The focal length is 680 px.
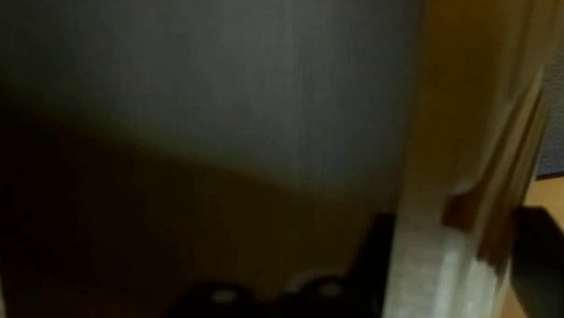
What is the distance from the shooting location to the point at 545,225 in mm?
153

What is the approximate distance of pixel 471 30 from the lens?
0.393 feet

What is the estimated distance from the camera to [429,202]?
0.446 feet

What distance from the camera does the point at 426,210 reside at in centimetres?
13.7

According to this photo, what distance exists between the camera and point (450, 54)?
0.403 ft

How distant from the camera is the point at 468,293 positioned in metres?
0.149

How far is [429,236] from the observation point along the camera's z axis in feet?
0.456

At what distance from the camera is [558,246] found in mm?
143
